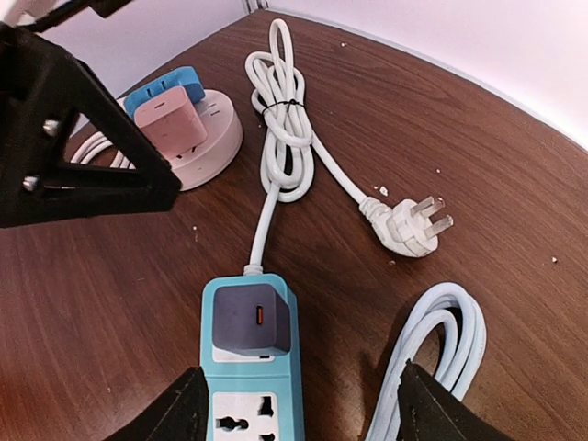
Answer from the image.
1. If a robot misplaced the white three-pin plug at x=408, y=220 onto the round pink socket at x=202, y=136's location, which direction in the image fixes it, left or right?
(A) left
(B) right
(B) right
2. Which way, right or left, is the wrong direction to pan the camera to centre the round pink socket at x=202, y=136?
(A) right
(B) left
(A) right
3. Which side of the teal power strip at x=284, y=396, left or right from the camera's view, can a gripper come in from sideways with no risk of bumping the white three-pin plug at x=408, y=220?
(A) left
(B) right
(A) left
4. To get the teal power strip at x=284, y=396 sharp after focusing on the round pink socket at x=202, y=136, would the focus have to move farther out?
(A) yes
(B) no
(B) no
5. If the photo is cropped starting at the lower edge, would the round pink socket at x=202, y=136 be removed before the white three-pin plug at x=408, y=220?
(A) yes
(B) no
(B) no
